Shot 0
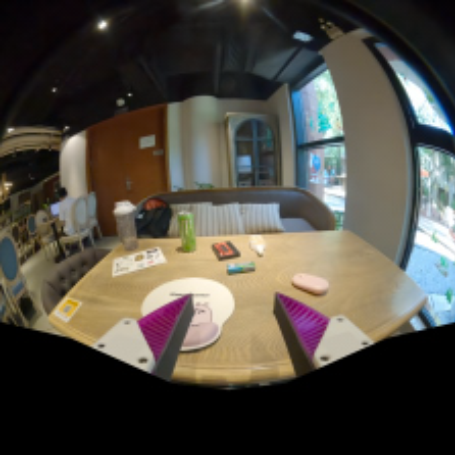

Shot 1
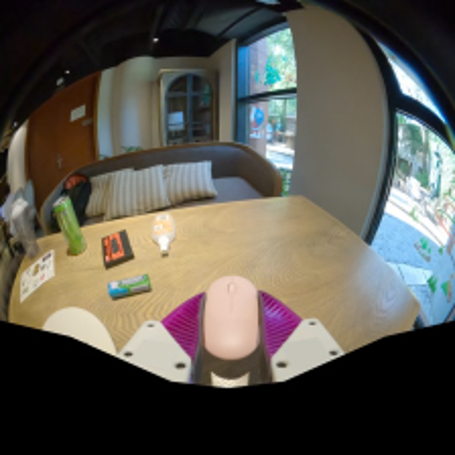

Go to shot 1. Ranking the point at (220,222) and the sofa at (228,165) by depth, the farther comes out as the sofa at (228,165).
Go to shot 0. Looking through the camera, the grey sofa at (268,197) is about 65 inches away.
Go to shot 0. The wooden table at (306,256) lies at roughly 23 inches from the camera.
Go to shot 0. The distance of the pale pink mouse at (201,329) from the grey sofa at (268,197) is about 59 inches.
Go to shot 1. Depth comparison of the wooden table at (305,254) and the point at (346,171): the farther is the point at (346,171).
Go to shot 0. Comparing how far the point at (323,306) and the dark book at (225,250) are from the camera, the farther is the dark book at (225,250).
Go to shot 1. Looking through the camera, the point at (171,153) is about 50 inches away.
